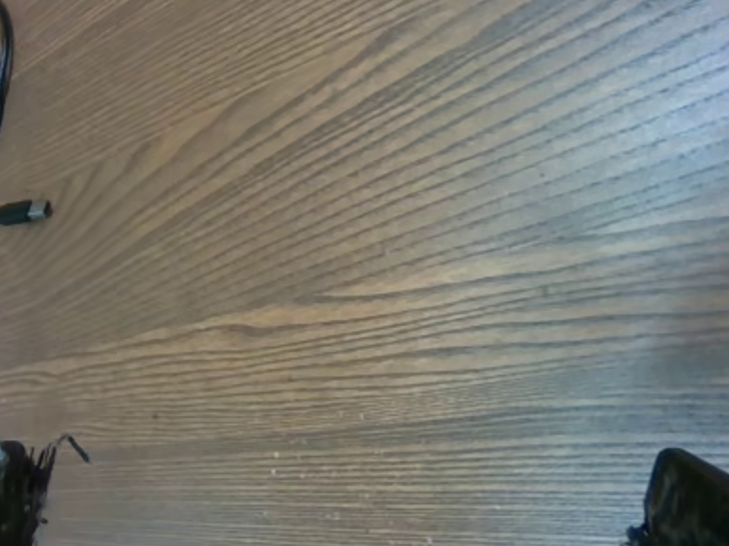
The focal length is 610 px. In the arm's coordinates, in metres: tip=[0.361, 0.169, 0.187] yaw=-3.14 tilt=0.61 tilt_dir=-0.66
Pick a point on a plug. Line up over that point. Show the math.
Plug: pixel (29, 209)
Spot straight below the gripper: (571, 305)
Gap right in the picture ≈ -0.377 m
Gap up in the picture ≈ 0.040 m
Picture right, in the arm's axes = (cos(yaw), sin(yaw)) = (cos(-3.14), sin(-3.14)) = (-1.000, -0.002)
Picture up, in the arm's axes = (-sin(yaw), cos(yaw)) = (0.002, -1.000)
Move = gap right * picture right + gap up * picture up = -0.377 * (-1.000, -0.002) + 0.040 * (0.002, -1.000) = (0.377, -0.039) m
Target = tip + move = (0.361, 0.169) + (0.377, -0.039) = (0.738, 0.130) m
Length of the move = sqrt(0.377^2 + (-0.039)^2) = 0.379 m
Lined up already (within 0.02 m)? 0.379 >= 0.02, so no
